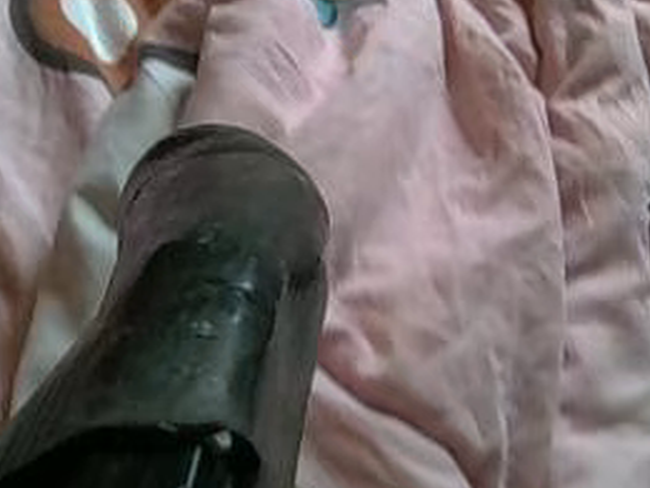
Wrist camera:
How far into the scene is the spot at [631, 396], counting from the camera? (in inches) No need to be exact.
Maybe 12 in.

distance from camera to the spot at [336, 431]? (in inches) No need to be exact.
10 in, roughly.

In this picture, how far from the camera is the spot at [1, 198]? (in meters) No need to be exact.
0.37 m or so.

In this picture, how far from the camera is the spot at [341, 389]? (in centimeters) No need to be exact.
26 cm or so.

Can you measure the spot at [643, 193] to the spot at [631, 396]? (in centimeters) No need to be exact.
About 7 cm.

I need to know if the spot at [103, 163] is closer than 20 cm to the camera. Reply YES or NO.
NO

